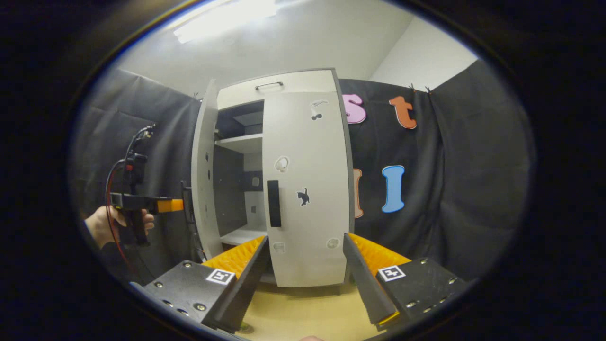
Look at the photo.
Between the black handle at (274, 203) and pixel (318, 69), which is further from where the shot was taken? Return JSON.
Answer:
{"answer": "pixel (318, 69)"}
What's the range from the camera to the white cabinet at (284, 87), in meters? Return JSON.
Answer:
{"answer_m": 0.503}
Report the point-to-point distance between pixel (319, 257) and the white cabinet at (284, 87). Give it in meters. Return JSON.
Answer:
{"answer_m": 0.704}
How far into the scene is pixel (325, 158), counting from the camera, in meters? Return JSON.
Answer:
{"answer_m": 0.445}
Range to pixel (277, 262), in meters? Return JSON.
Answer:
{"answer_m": 0.417}
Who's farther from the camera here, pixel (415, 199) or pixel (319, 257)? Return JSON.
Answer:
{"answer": "pixel (415, 199)"}
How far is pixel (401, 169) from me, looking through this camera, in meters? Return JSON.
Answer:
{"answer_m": 0.806}
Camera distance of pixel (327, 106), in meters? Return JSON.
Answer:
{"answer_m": 0.459}
